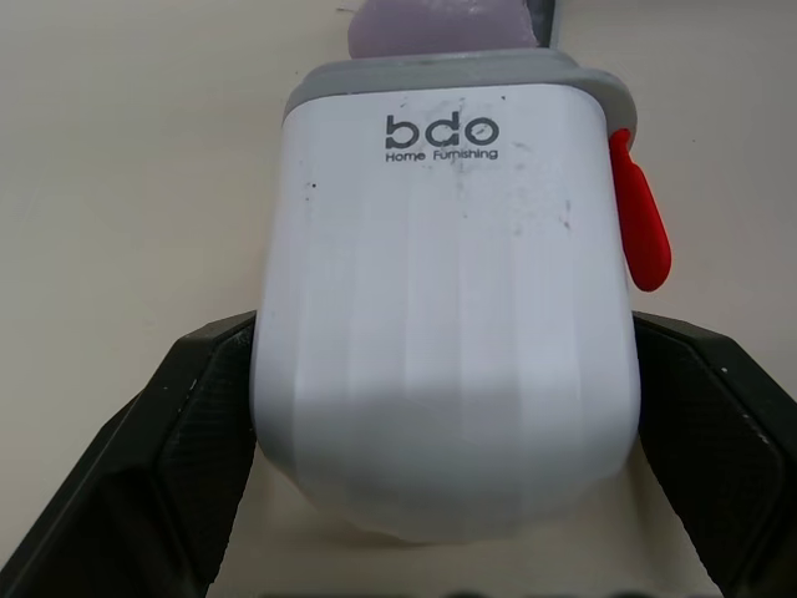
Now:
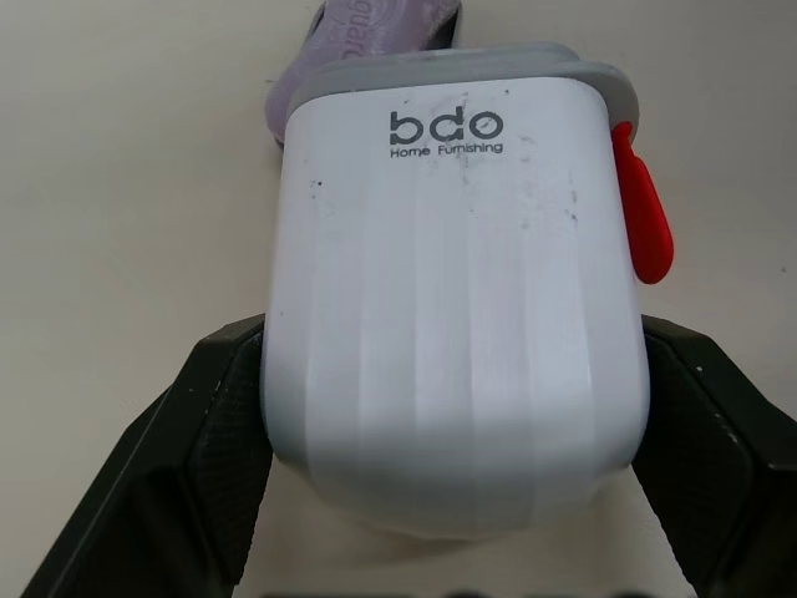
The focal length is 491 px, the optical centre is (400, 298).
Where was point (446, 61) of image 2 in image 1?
moved
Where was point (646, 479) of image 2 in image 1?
on the gripper
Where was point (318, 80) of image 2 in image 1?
moved
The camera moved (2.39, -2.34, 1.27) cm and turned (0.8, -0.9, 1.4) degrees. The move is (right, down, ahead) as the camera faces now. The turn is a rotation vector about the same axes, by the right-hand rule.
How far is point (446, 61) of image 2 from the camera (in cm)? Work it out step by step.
Same point in image 1: it moved, so can't triangulate
Depth by eye ~ 8.8 cm
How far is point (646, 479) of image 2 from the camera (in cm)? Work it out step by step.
Same point in image 1: it moves with the camera, so can't triangulate
Depth by eye ~ 8.1 cm
